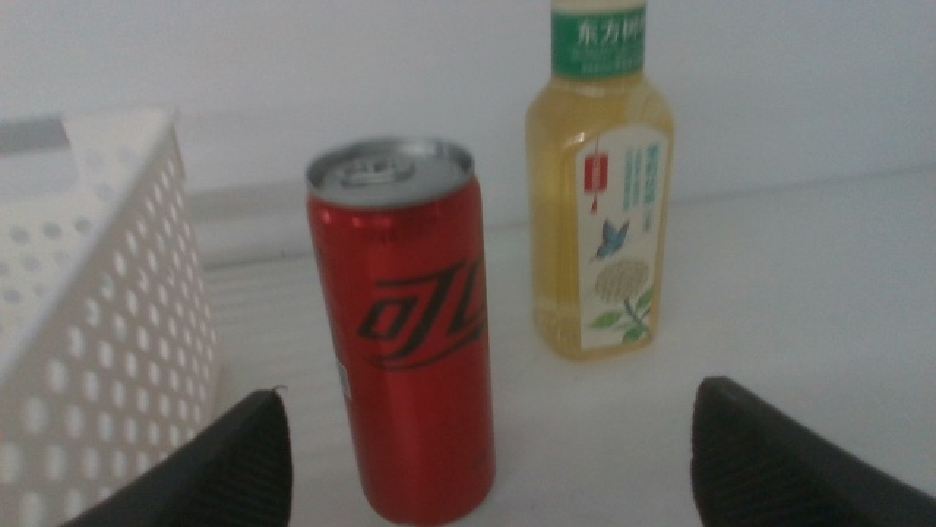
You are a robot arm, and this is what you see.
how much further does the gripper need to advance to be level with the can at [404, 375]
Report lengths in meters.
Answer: about 0.094 meters
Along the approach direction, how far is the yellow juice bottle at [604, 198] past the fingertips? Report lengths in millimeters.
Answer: about 194 millimeters
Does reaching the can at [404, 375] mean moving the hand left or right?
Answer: left
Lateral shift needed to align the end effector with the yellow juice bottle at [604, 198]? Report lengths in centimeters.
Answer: right by 5.9 centimeters
